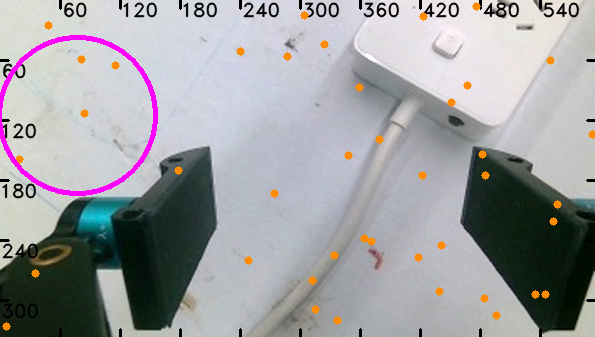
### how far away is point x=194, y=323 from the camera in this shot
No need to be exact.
Roughly 21 cm

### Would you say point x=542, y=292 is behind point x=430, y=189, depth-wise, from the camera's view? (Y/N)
N

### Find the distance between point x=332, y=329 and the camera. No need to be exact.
Roughly 19 cm

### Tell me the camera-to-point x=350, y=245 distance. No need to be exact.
Roughly 20 cm

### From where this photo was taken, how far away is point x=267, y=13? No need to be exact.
Roughly 23 cm

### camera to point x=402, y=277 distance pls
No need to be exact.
Roughly 19 cm

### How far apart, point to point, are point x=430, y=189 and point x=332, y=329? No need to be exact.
Roughly 9 cm

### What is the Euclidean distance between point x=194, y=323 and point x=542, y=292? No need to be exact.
Roughly 18 cm

